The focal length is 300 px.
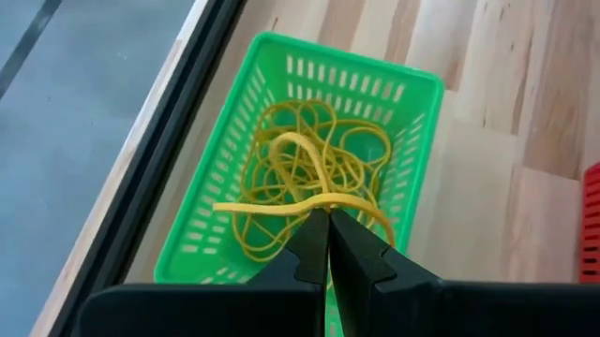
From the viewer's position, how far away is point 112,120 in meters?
1.203

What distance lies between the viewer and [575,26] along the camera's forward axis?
0.769 ft

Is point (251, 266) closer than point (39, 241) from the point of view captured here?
Yes

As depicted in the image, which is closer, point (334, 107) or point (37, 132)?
point (334, 107)

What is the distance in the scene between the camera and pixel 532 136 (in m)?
0.214

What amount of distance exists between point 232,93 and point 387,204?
0.112 meters

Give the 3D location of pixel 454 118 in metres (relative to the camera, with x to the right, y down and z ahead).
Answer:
(0.111, -0.039, 0.220)

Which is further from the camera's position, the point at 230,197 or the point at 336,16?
the point at 336,16

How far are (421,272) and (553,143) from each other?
217 millimetres

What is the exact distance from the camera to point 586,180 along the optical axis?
0.200 metres

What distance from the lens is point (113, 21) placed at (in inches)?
52.41

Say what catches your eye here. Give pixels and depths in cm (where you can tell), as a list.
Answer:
- green basket (216, 187): 17.7 cm
- yellow rubber band (280, 205)

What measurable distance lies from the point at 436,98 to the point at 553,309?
0.146 meters

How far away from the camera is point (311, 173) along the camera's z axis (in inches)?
8.05

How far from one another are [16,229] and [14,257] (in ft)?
0.339

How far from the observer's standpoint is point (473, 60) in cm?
23.2

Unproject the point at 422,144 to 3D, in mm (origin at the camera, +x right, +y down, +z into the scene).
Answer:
(63, -14, 159)

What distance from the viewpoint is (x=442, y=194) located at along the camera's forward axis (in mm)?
207
